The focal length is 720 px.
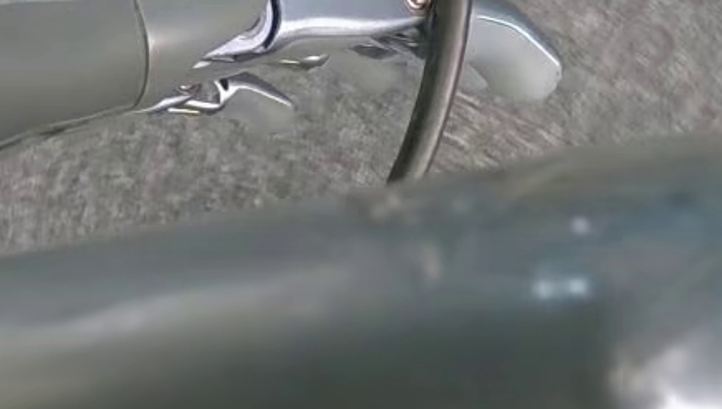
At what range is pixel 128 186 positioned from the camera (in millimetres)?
763

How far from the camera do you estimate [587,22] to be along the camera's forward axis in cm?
63.1

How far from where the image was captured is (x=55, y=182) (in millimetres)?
785

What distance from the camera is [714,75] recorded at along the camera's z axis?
24.18 inches

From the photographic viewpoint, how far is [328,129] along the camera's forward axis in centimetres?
69.1

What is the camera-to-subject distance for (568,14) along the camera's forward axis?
633 millimetres

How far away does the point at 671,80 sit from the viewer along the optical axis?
623 millimetres

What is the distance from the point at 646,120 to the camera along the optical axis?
0.635 meters
